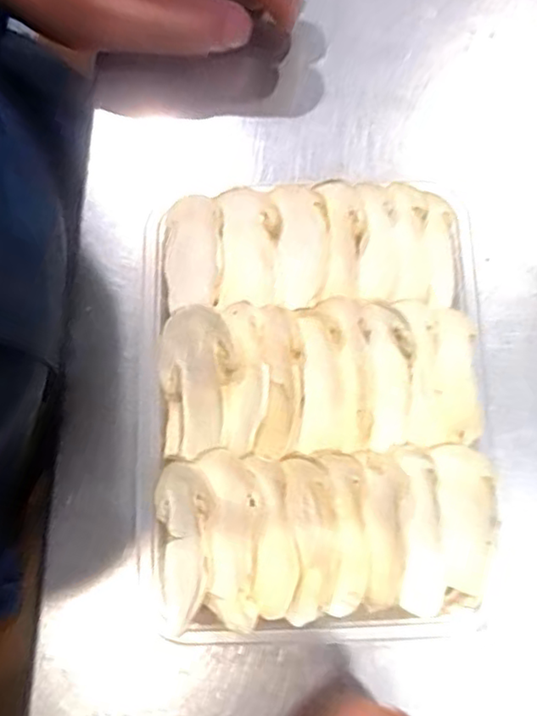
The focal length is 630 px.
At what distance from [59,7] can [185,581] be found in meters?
0.24

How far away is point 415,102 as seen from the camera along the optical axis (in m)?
0.64

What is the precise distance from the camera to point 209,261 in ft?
0.82

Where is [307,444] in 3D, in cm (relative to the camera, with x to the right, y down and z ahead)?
(1.4, 3.2, 23.1)

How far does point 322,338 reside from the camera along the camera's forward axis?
237 mm

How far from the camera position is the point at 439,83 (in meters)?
0.60

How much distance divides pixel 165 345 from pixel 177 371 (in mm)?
11

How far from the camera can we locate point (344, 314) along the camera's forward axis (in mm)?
237

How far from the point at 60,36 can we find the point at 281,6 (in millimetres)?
100

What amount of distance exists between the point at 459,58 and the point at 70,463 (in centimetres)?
49.2

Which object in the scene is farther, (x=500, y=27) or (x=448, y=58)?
(x=448, y=58)

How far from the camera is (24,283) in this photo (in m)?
0.23

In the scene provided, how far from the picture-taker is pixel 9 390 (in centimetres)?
23.2

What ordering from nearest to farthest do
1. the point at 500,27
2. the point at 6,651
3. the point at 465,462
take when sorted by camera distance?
the point at 465,462 < the point at 6,651 < the point at 500,27

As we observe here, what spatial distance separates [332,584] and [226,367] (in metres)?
0.09

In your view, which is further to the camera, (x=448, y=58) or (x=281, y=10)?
(x=448, y=58)

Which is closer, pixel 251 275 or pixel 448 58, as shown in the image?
pixel 251 275

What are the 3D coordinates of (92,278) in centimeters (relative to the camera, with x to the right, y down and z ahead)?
(-7.7, -3.5, 28.2)

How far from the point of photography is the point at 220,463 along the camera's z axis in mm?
234

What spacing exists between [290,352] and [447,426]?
0.07 metres

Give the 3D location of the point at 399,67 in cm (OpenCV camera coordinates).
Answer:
(12.8, -28.4, 61.9)

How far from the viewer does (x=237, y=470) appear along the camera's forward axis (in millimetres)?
229

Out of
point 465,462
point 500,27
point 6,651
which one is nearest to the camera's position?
point 465,462
